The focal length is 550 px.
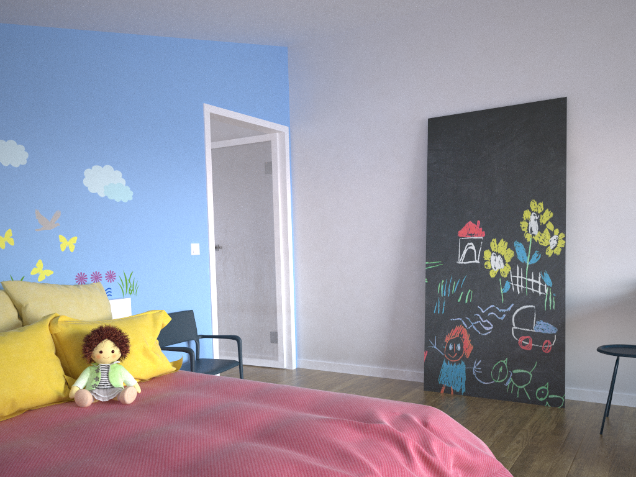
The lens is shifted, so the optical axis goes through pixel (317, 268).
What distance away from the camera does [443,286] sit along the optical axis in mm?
3993

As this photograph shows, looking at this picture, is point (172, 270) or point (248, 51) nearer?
point (172, 270)

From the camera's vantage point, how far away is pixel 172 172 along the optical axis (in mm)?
3699

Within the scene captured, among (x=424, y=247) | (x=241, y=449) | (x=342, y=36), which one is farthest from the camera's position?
(x=342, y=36)

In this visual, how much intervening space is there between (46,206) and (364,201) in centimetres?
240

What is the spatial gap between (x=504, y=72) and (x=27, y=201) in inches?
124

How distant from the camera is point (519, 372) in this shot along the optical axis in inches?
145

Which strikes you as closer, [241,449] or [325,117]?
[241,449]

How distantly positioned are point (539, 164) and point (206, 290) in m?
2.45

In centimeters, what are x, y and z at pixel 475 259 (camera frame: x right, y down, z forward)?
(111, -6, 387)

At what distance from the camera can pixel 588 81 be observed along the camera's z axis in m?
3.55

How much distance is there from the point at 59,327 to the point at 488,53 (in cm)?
329

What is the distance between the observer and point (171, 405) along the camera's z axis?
2184mm

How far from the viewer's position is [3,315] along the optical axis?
246 cm

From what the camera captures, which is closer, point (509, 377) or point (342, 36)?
point (509, 377)

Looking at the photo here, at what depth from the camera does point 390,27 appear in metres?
4.27

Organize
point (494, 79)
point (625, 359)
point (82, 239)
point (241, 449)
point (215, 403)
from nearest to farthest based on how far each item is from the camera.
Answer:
point (241, 449) < point (215, 403) < point (82, 239) < point (625, 359) < point (494, 79)

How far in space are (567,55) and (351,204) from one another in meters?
1.87

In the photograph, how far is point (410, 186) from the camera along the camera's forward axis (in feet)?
14.0

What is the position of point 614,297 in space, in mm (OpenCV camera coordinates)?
(1909, 187, 3541)

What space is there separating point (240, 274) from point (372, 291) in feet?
4.26

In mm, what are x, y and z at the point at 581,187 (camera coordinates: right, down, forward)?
(1729, -530, 3607)

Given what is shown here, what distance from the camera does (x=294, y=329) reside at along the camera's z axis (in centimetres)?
486
